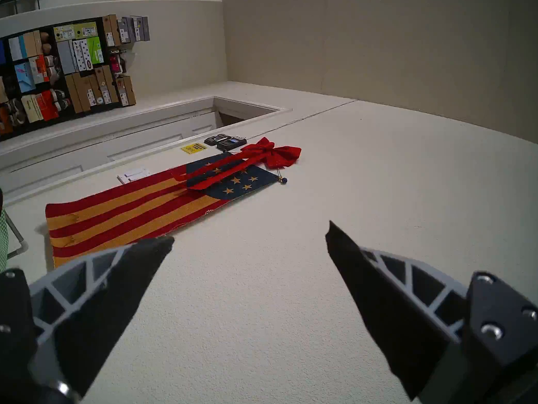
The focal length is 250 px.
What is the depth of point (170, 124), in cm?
200.6
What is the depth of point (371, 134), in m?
1.249
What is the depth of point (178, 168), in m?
0.982
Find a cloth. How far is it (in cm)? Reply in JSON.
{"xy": [152, 206], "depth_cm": 77.9}
